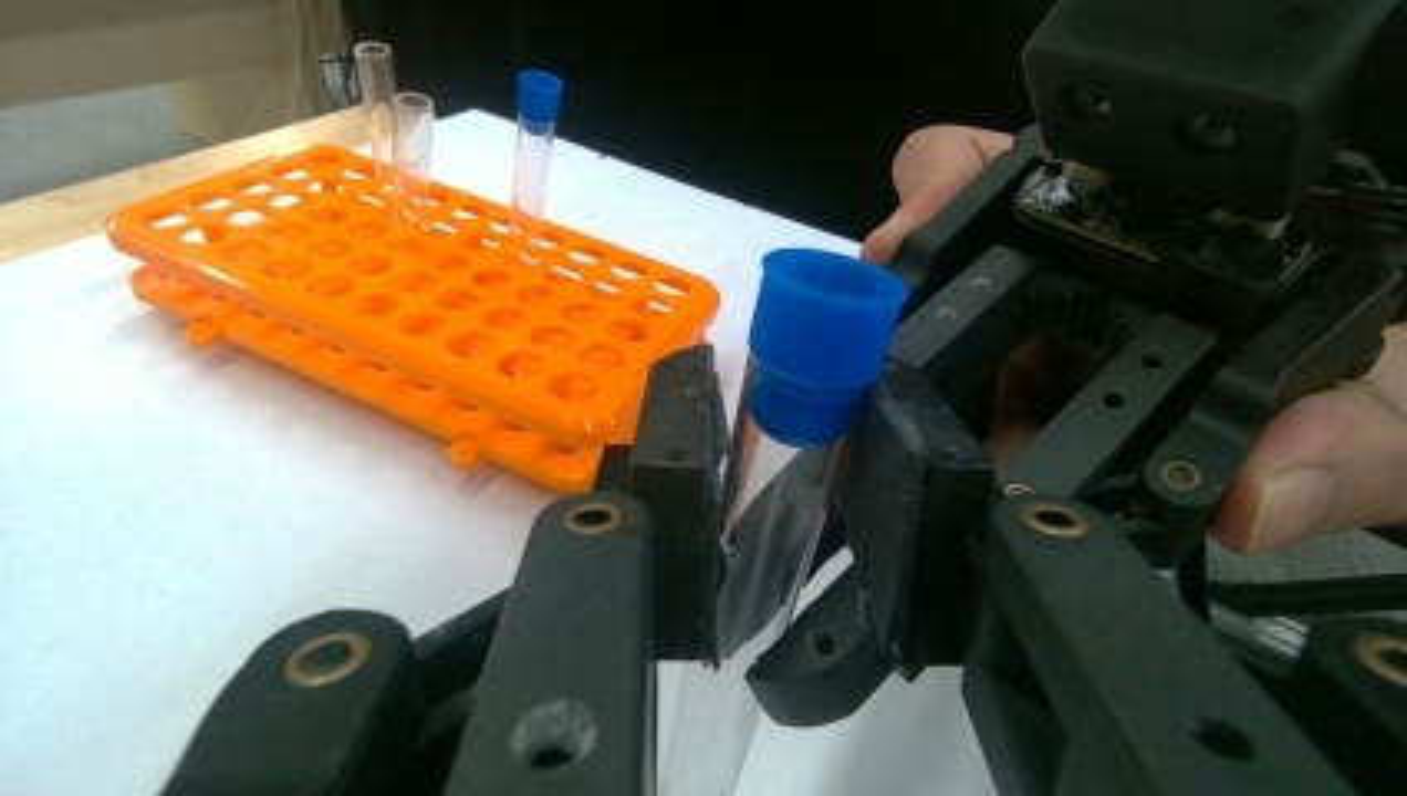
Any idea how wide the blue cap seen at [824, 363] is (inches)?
Maybe 0.6 in.
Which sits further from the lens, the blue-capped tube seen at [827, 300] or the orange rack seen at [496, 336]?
I'd go with the orange rack.
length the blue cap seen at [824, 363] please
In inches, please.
0.9 in or so.
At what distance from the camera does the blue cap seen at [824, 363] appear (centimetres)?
The camera is 8.3 cm from the blue cap seen at [824, 363].
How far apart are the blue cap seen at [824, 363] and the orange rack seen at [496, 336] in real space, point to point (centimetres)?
I'd say 22.1 cm.
